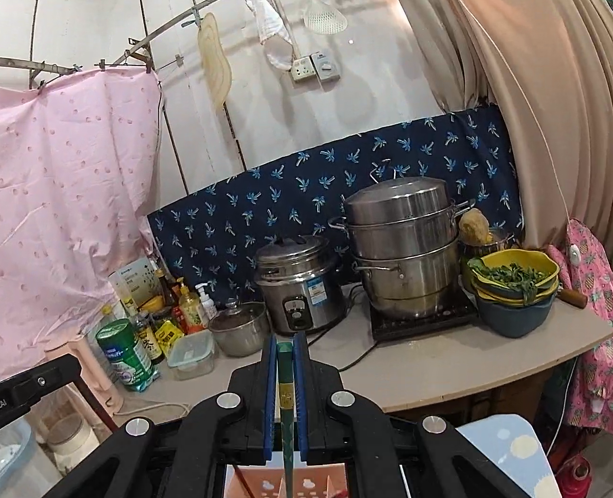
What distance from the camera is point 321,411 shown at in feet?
0.235

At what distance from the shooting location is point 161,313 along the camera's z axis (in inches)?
36.57

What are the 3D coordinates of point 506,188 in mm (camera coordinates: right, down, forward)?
(666, -212, 798)

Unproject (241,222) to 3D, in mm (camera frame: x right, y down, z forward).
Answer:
(-243, -102, 1088)

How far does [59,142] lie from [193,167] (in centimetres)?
59.2

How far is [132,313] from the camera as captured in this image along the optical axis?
2.793ft

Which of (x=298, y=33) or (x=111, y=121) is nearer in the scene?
(x=111, y=121)

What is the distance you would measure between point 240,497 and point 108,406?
1.735 feet

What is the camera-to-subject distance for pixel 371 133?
0.927 m

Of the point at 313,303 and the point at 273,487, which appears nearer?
the point at 273,487

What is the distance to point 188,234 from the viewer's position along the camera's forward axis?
114.4cm

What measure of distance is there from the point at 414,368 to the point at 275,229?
68.8 cm

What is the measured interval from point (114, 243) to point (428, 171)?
1.175m

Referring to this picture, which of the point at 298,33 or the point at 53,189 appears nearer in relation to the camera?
the point at 53,189

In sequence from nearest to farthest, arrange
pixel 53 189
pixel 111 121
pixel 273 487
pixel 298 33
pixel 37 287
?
pixel 273 487, pixel 37 287, pixel 53 189, pixel 111 121, pixel 298 33

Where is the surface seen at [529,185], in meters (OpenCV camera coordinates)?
(0.733, -0.222, 0.746)

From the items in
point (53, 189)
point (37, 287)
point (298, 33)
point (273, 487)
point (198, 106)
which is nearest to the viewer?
point (273, 487)

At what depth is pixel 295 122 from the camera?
106.9 centimetres

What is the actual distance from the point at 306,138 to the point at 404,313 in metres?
0.738

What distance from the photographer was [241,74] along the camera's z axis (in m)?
1.039

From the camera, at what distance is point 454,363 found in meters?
0.551

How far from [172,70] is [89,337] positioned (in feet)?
3.772

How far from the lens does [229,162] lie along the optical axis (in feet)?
3.741
